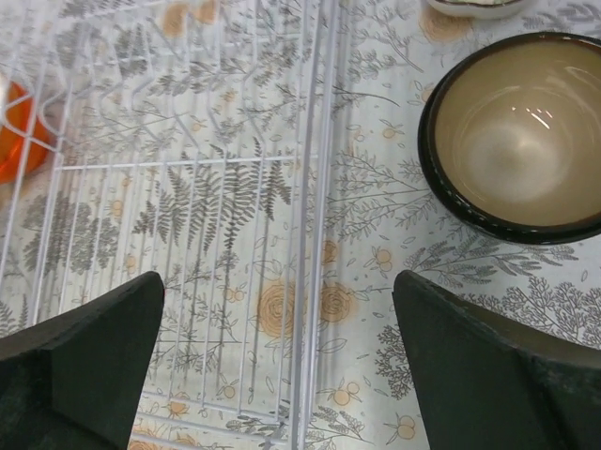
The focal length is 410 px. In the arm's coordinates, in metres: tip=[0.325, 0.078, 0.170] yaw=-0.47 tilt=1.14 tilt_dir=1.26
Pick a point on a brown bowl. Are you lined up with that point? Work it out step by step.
Brown bowl: at (546, 130)
Going straight down, the gripper lands at: (356, 303)
Error right in the image ~ 0.132 m
Error up in the image ~ 0.103 m
Image right, in the arm's axes = (cos(yaw), sin(yaw)) = (cos(-0.47), sin(-0.47)) = (0.892, -0.453)
Image up, in the arm's axes = (-sin(yaw), cos(yaw)) = (0.453, 0.892)
Move = error right * image right + error up * image up = 0.132 * (0.892, -0.453) + 0.103 * (0.453, 0.892) = (0.164, 0.032) m
Goal = tip + move = (0.325, 0.078) + (0.164, 0.032) = (0.489, 0.110) m
Distance to move = sqrt(0.164**2 + 0.032**2) = 0.167 m
Lined up (within 0.02 m)? 0.167 >= 0.02, so no
